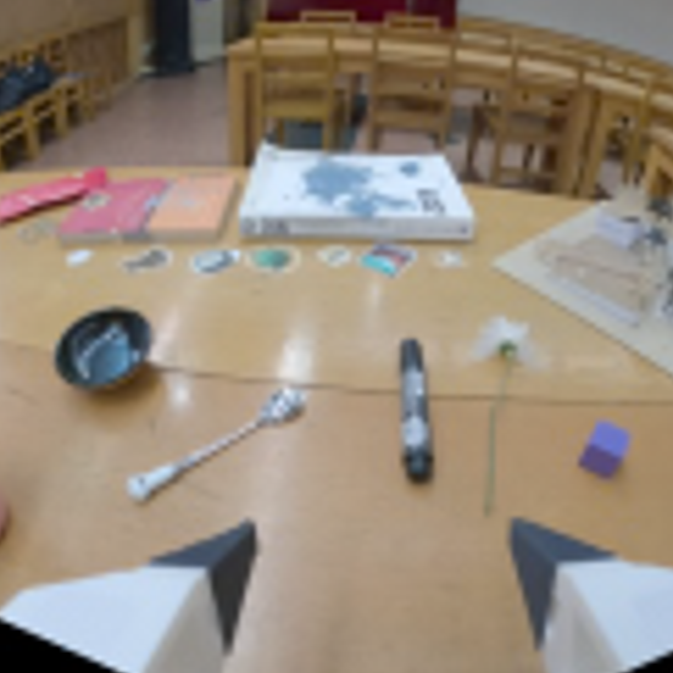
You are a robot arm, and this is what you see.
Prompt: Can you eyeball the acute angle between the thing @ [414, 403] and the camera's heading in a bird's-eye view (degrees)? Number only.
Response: 3

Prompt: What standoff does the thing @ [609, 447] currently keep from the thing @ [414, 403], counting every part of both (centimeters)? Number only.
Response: 11.4

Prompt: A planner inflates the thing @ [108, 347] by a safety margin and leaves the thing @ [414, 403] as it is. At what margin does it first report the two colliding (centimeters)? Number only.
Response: 20.5

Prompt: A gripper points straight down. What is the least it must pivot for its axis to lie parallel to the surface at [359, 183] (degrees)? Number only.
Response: 89

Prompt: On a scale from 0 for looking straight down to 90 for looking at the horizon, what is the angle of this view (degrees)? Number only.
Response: 49

